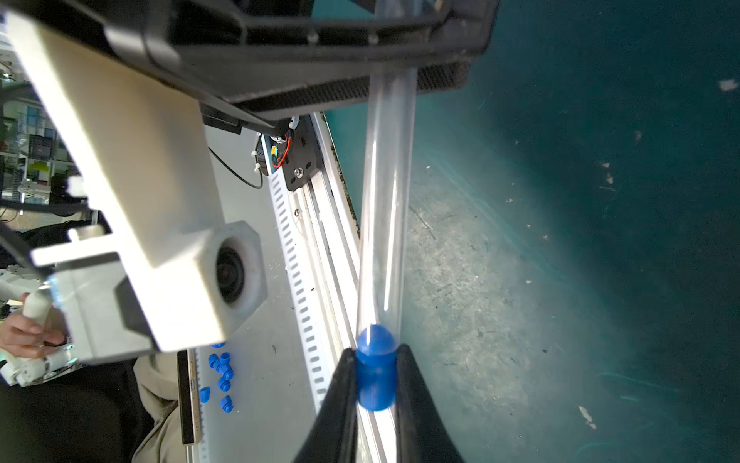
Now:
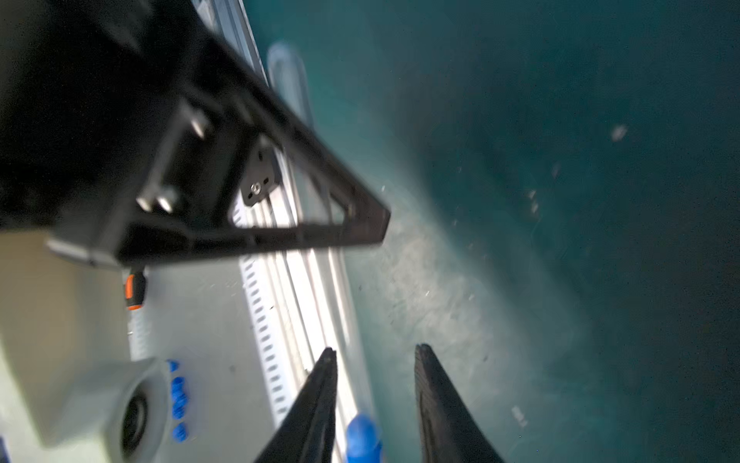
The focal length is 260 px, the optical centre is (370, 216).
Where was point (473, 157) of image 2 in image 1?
[534, 127]
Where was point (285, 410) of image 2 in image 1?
[324, 391]
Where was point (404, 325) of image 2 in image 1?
[450, 309]
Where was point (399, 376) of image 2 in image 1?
[442, 364]
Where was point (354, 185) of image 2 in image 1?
moved
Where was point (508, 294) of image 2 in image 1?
[575, 279]
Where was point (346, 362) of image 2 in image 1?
hidden
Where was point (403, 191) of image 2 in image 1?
[451, 169]
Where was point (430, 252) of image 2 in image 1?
[481, 233]
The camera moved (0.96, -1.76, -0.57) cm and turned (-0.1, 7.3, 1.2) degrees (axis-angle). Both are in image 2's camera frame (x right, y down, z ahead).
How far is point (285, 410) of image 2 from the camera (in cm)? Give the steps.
Same point in image 1: (324, 391)
Lens distortion: small, but non-square pixels can throw off triangulation
Estimated depth ≈ 30.0 cm
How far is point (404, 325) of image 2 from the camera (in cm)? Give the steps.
Same point in image 1: (450, 309)
Lens distortion: small, but non-square pixels can throw off triangulation
Estimated depth ≈ 22.6 cm
